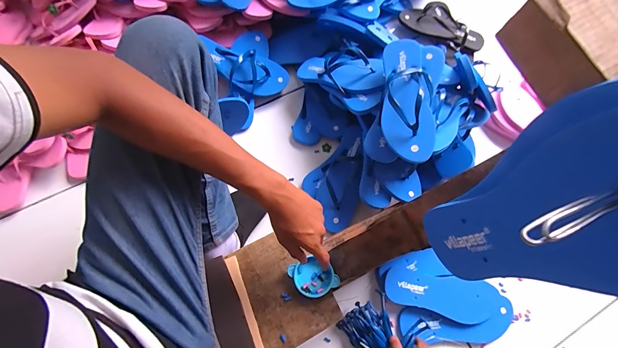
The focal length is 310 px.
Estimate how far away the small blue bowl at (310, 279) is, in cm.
56.6
